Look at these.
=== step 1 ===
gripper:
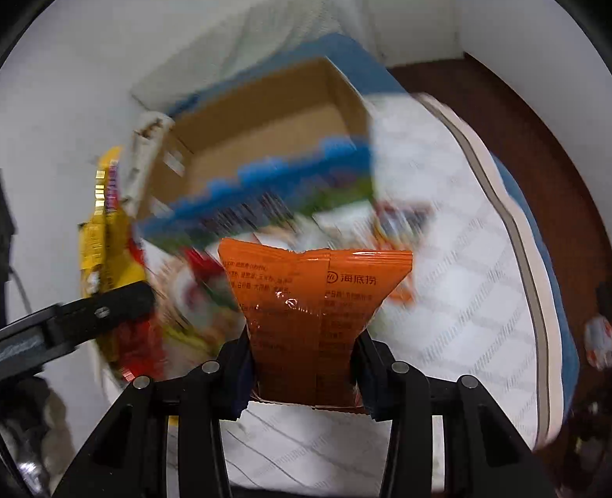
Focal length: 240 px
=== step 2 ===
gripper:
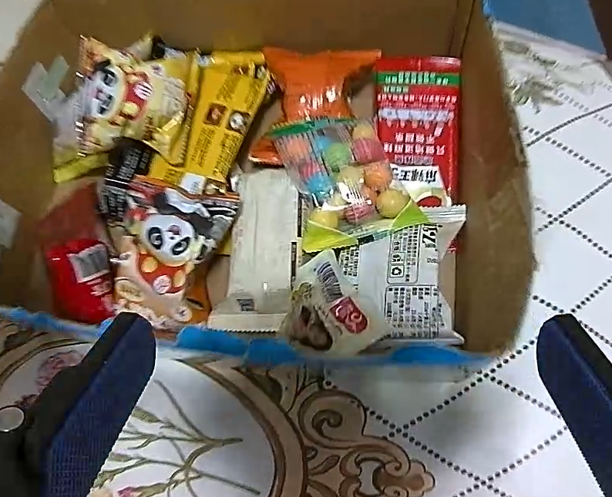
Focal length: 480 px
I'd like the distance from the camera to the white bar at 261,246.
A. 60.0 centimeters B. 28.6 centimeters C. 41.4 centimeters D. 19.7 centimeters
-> B
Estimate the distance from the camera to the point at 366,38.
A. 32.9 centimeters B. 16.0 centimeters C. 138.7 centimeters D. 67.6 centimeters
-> A
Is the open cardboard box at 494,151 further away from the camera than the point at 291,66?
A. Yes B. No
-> B
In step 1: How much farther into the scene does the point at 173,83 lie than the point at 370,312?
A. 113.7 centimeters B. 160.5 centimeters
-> A
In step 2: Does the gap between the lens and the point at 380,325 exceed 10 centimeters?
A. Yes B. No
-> A
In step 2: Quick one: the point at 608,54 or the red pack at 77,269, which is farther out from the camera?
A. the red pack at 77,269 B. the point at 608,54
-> B
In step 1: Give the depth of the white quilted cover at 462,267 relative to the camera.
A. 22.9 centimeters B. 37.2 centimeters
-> A
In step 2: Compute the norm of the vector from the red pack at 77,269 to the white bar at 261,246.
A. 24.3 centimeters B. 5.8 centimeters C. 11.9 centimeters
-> C
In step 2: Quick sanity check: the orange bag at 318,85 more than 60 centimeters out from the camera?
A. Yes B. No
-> B
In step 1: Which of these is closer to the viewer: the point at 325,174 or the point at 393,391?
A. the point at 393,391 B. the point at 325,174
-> A
